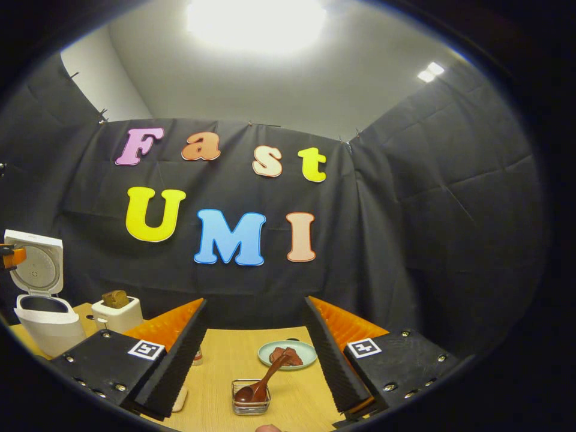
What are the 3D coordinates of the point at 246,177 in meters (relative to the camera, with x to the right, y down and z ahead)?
(-0.230, -0.248, 1.074)

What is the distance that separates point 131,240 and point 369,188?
1400 millimetres

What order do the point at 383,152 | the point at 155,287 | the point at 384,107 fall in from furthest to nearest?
the point at 384,107 → the point at 383,152 → the point at 155,287

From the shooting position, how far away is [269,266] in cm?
95.1

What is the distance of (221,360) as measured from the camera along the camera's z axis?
1.399 feet

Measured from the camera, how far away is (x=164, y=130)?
96.6cm

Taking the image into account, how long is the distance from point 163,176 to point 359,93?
8.209ft

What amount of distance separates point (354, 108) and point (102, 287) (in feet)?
10.811

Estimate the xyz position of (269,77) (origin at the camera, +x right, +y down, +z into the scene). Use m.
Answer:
(-0.123, -1.929, 1.800)

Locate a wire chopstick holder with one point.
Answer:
(251, 405)

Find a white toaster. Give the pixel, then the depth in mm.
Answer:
[116, 313], 340 mm

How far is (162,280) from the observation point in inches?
30.19

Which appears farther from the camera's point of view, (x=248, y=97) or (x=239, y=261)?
(x=248, y=97)

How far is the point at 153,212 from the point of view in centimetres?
83.0

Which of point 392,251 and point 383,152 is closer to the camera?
point 392,251

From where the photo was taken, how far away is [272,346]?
21.42 inches

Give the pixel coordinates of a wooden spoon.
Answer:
(263, 381)

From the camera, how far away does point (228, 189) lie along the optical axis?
3.333ft

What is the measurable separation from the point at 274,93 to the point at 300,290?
254.7 centimetres

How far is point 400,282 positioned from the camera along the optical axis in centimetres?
77.0

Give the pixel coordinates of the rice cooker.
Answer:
[47,327]
